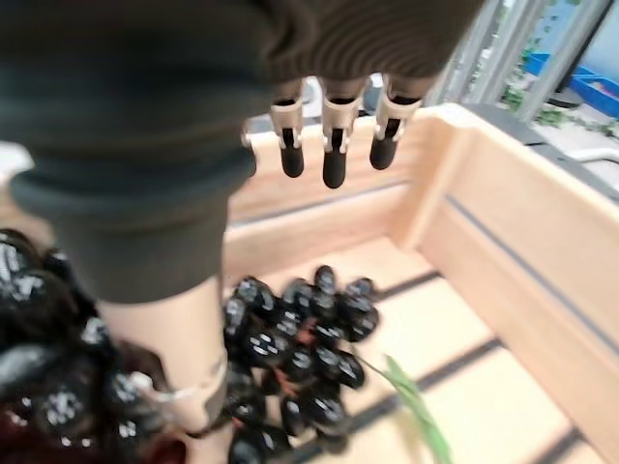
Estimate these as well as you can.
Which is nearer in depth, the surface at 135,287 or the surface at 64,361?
the surface at 135,287
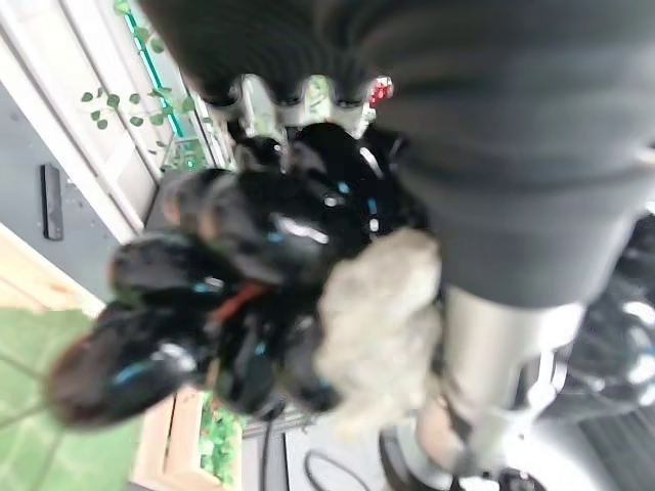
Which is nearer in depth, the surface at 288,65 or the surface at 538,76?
the surface at 538,76
